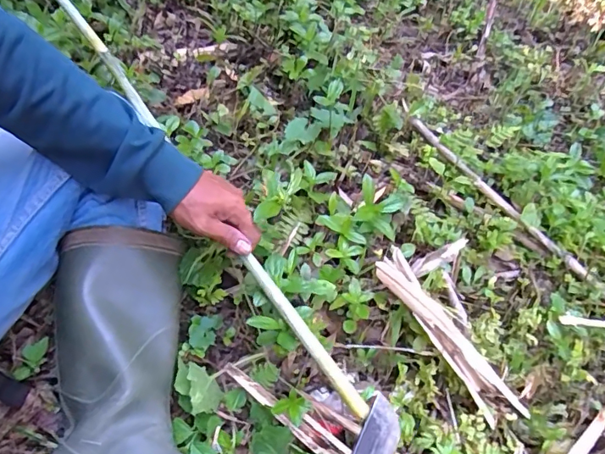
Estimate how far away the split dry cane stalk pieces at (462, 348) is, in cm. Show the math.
Edge pixels: (391, 247), (525, 417)
Physical span ≈ 24.0 cm
Span in pixels = √((525 − 391)² + (417 − 247)²) = 216 px
Focal length ≈ 490 px
Depth = focal length × physical span ÷ span in pixels = 490 × 24.0 ÷ 216 = 54.4 cm
